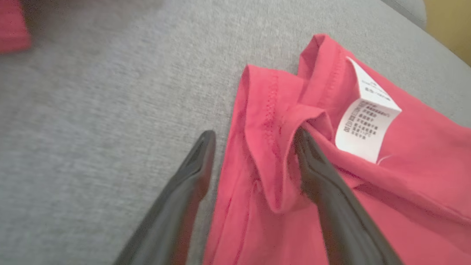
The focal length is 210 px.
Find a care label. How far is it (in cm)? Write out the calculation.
Pixel: (365, 122)
Edge pixels: (347, 108), (396, 117)
Size in the image = sqrt((396 - 347)**2 + (117 - 108)**2) = 50 px
True size ~ 2.7 cm
Depth = focal length * true size / size in the image = 210 * 2.7 / 50 = 11.3 cm
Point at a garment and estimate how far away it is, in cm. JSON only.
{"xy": [389, 195], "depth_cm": 12.6}
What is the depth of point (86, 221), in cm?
7.7
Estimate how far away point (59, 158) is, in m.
0.080
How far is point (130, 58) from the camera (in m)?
0.105
